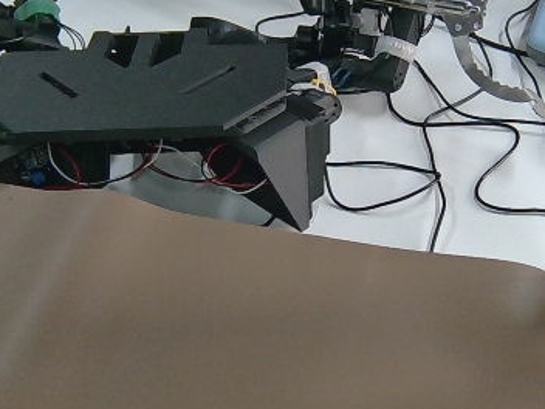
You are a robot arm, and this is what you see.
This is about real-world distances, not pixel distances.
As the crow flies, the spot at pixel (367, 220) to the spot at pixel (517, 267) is 19.9 centimeters.
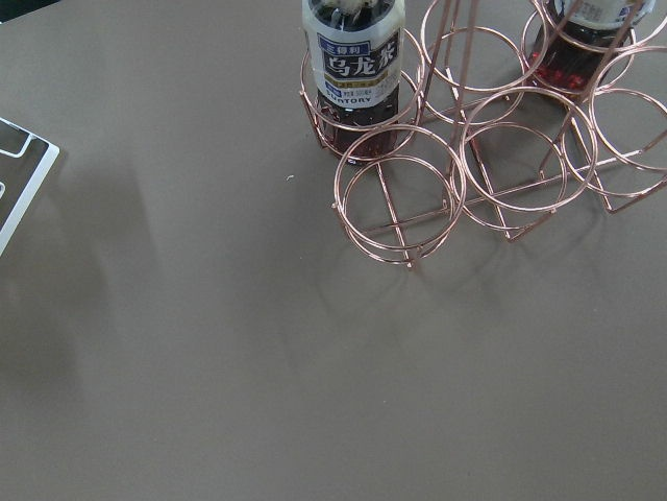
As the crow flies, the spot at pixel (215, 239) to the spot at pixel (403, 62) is 24.3 centimeters.
